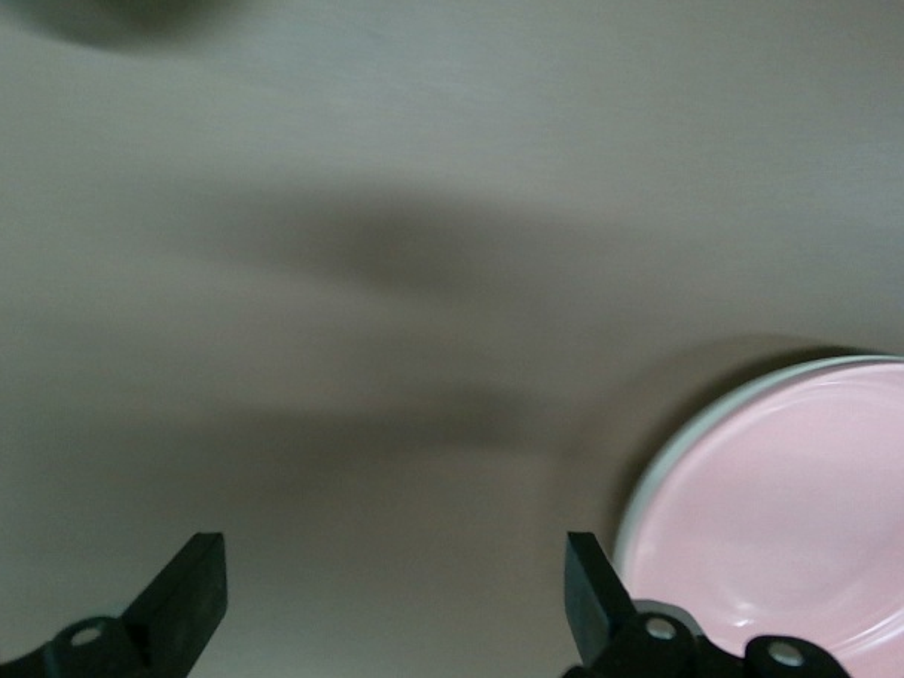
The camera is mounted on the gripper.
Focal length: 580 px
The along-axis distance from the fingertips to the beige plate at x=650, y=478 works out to 0.090 metres.
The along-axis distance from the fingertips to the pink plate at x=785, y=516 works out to 0.105 metres.
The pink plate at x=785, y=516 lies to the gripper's right.
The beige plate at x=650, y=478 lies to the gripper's right.
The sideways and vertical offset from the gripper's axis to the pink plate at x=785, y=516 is 0.178 metres to the right and 0.037 metres down.
